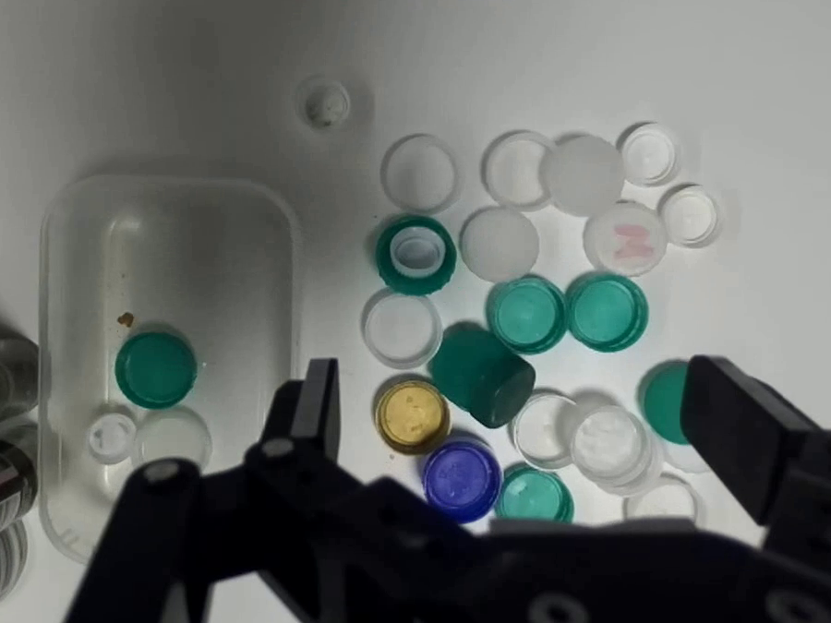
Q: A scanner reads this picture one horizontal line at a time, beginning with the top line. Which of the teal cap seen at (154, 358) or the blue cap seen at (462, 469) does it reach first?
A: the teal cap
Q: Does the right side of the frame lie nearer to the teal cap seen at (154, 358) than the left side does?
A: no
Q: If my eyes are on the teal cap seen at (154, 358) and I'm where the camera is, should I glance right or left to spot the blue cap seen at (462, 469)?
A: right
